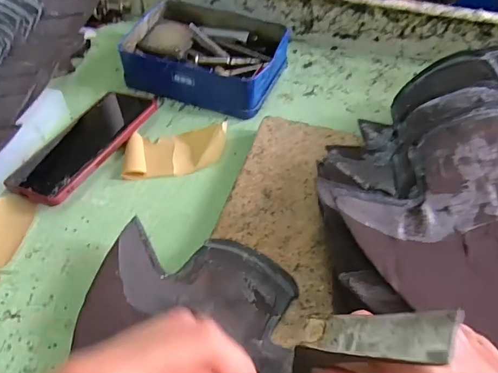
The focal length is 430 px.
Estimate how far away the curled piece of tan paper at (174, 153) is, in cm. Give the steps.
Edges: (124, 157), (225, 145)
True size ≈ 10.7 cm
Size in pixels = √((225 − 124)² + (157 − 145)²) = 102 px
Distance from the camera = focal length × true size / size in pixels = 430 × 10.7 / 102 = 45.1 cm
